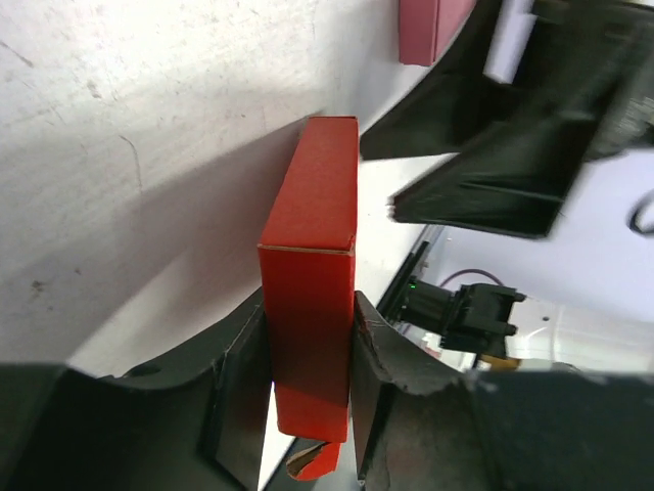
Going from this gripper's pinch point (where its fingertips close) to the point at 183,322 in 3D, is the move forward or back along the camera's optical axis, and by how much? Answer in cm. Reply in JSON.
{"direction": "forward", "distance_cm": 2.3}

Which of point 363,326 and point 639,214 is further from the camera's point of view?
point 639,214

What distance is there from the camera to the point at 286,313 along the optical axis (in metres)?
0.113

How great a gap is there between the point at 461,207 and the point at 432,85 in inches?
3.50

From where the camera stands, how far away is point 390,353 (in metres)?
0.085

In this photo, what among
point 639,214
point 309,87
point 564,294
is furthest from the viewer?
point 564,294

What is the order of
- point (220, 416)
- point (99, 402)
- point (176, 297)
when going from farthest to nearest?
1. point (176, 297)
2. point (220, 416)
3. point (99, 402)

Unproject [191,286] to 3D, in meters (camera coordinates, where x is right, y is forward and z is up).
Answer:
(-0.056, 0.170, -0.016)

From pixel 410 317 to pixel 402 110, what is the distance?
36.6 cm

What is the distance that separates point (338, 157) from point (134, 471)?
0.125m

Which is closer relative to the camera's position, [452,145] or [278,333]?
[278,333]

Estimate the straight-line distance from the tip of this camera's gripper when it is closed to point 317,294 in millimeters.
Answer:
42

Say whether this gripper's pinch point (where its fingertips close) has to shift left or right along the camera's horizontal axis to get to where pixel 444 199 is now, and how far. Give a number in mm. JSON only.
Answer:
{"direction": "right", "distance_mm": 60}

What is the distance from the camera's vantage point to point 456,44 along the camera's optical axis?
0.229 meters

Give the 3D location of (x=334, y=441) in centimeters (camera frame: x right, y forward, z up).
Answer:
(0.3, 14.1, -6.7)

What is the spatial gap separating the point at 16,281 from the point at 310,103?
0.152 m

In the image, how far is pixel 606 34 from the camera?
0.157 m

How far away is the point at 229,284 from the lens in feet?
0.637

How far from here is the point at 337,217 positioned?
4.43 inches

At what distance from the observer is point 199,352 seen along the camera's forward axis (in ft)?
0.279

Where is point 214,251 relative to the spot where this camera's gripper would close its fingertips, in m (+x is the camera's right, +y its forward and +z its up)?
(-0.044, 0.027, 0.017)

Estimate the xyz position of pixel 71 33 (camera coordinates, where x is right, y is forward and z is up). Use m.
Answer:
(-0.064, 0.101, 0.055)

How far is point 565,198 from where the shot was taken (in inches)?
6.90

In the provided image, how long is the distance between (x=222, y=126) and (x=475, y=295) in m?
0.459

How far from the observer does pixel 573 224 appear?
695 mm

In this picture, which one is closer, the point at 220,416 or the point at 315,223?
the point at 220,416

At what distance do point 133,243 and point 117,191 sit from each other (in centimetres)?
2.0
